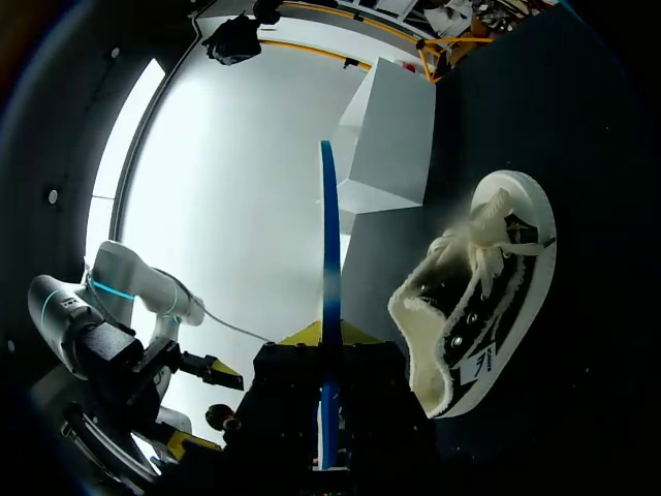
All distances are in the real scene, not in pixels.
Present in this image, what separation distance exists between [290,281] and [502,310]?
1528 millimetres

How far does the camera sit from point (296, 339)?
0.304 feet

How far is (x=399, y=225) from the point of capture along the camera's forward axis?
42.3 cm

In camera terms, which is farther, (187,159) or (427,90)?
(187,159)

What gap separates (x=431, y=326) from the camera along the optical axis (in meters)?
0.18

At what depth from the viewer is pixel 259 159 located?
1399 mm

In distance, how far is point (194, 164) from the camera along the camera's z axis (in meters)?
1.32

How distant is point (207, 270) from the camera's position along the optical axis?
4.727 feet

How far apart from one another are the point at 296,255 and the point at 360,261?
1.03 m

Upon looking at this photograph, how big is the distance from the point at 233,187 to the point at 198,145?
476 mm

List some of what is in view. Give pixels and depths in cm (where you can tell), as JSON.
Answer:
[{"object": "insole", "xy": [329, 259]}, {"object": "shoe", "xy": [475, 300], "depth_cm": 12.1}]

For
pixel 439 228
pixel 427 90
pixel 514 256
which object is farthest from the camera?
pixel 427 90

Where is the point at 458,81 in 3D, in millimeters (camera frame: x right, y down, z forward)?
(234, -305, 266)

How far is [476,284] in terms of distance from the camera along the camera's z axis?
12.2 centimetres

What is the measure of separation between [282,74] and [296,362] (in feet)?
6.14

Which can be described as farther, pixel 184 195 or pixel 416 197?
pixel 184 195

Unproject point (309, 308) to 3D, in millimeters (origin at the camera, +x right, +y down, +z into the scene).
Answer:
(-173, 482, 1630)

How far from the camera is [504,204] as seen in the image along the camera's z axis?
12.5 cm
